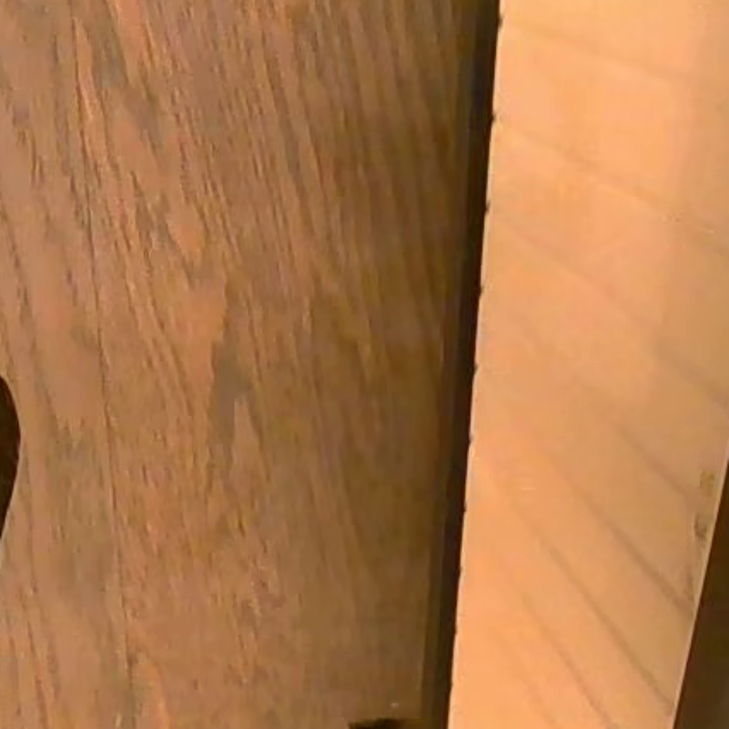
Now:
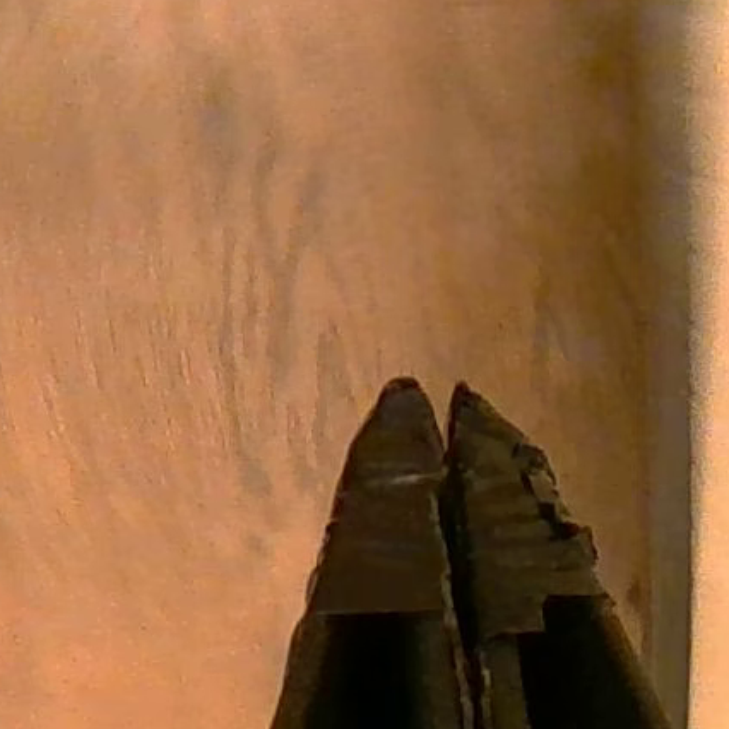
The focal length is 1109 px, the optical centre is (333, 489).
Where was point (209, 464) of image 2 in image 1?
out of view
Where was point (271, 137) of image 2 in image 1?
out of view
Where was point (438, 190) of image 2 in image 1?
[56, 202]
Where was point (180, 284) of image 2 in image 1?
out of view
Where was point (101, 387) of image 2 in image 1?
out of view
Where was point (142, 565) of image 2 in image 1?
out of view
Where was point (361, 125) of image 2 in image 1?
out of view
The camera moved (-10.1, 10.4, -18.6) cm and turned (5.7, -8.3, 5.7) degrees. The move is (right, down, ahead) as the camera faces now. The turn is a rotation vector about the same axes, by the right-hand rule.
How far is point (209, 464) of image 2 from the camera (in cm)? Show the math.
Match in image 1: out of view, so can't triangulate
Depth by eye ≈ 60.0 cm
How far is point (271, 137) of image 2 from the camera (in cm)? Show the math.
Match in image 1: out of view, so can't triangulate
Depth by eye ≈ 55.3 cm
